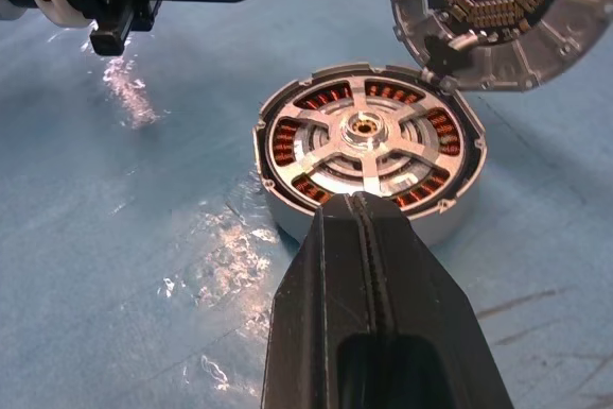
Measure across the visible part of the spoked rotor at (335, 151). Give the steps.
Actual size ≈ 9.3 cm
Edge pixels: (254, 150), (486, 155)
Size in the image = √((486 − 254)² + (155 − 150)²) = 232 px
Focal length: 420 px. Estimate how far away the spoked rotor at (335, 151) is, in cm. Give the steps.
Depth = focal length × actual size / size in the image = 420 × 9.3 / 232 = 16.8 cm
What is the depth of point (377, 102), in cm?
19.3
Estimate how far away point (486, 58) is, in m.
0.17
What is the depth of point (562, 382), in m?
0.14
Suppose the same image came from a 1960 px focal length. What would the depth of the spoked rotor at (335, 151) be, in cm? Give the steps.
Depth = focal length × actual size / size in the image = 1960 × 9.3 / 232 = 78.6 cm
